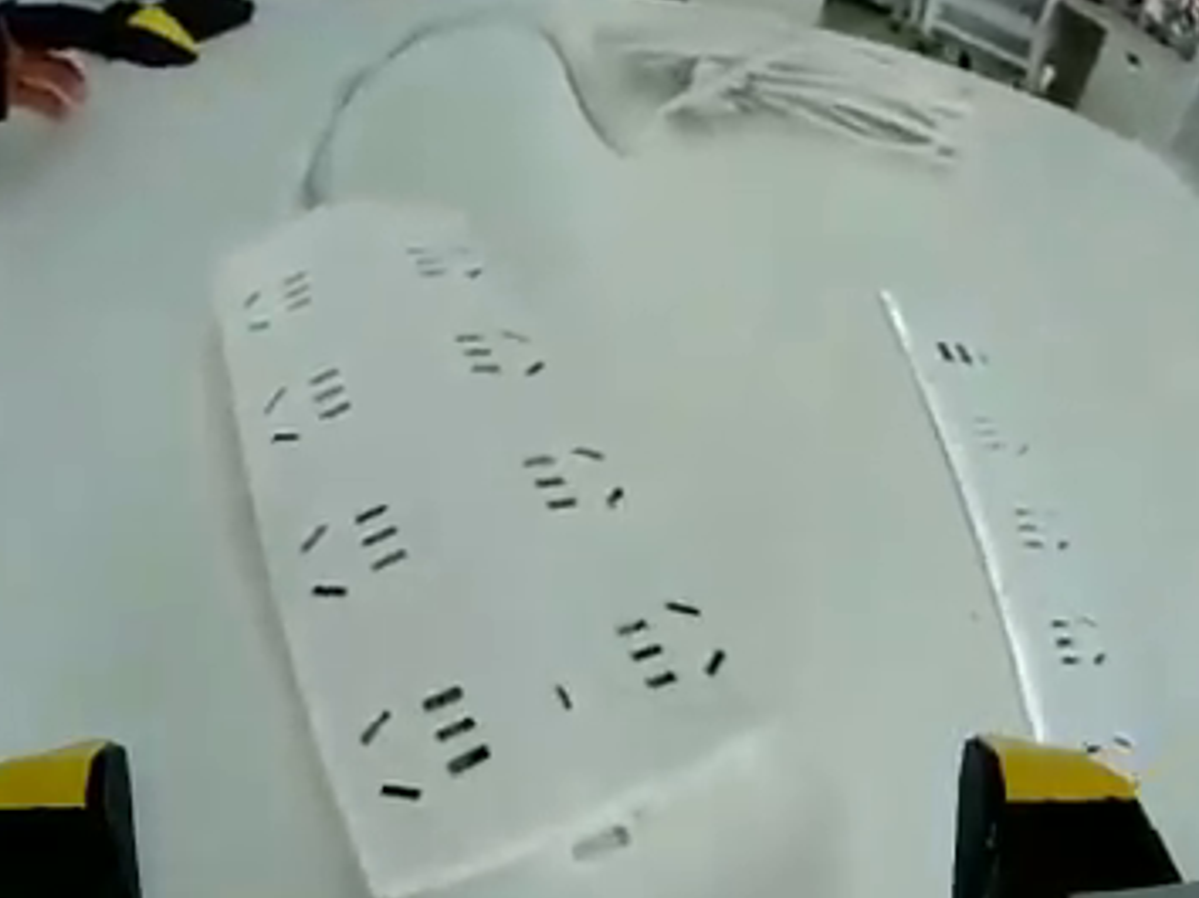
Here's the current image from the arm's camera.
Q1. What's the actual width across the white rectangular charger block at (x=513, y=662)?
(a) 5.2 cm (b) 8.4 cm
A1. (b)

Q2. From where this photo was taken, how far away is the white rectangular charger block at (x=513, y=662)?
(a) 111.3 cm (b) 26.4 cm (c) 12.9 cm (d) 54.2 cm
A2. (c)

